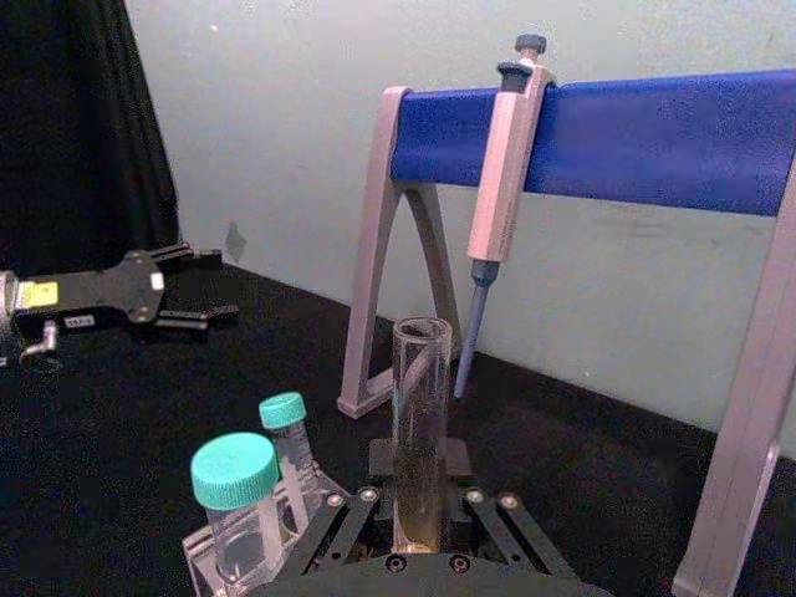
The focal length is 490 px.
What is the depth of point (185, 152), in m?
0.881
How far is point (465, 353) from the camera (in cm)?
33.6
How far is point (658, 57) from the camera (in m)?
0.354
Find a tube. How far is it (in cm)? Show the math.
Pixel: (421, 429)
Endpoints: (392, 435), (445, 435)
Apparent size = 445 − 392 = 53 px
True size ≈ 1.5 cm
Distance = focal length × true size ÷ apparent size = 490 × 1.5 ÷ 53 = 13.9 cm
